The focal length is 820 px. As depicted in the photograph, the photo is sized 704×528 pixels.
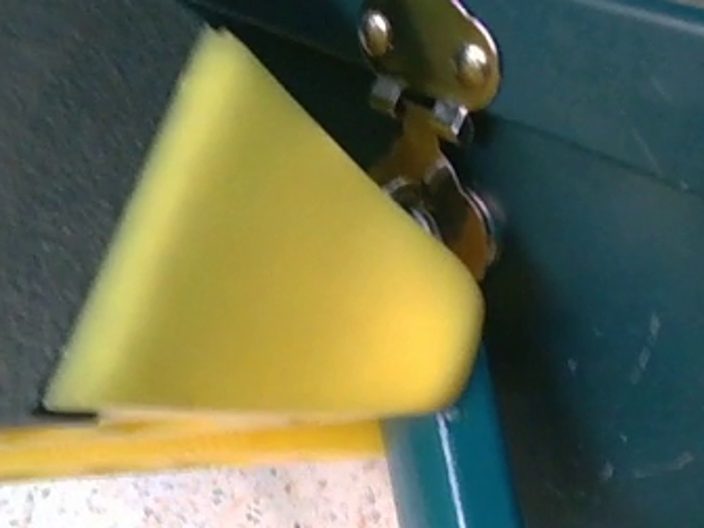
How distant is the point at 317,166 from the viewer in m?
0.075

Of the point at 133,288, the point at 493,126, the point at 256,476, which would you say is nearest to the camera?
the point at 133,288

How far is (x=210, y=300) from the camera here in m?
0.070

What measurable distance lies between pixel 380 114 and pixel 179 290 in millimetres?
43

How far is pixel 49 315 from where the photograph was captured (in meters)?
0.067

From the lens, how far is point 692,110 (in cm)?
6.7

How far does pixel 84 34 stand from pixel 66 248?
18 mm

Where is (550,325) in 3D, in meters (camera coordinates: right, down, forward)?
(0.023, 0.007, 0.093)

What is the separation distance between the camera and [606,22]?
0.070 meters

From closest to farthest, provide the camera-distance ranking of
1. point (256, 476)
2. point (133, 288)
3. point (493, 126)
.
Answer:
point (133, 288) < point (493, 126) < point (256, 476)

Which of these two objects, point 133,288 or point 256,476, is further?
point 256,476

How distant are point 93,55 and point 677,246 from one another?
55 millimetres

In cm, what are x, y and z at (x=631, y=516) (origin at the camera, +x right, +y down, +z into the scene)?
(3.4, 3.1, 9.5)

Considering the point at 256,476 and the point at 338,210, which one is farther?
the point at 256,476

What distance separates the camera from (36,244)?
2.68 inches

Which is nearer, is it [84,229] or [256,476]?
[84,229]

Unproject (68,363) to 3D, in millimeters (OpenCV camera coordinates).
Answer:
(-21, 8, 66)

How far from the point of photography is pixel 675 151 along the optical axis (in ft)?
0.230

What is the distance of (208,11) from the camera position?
118 mm

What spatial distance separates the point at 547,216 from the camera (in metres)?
0.087

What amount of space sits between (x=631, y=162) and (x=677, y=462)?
0.115 feet

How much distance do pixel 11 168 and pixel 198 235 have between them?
0.050 ft

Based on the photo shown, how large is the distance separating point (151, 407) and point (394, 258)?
0.085ft
